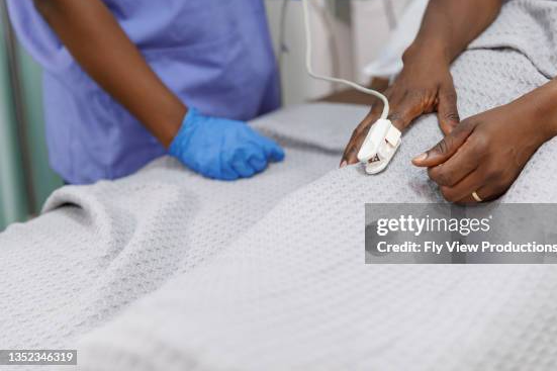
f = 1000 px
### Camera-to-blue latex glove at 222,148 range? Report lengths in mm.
About 1164 mm.

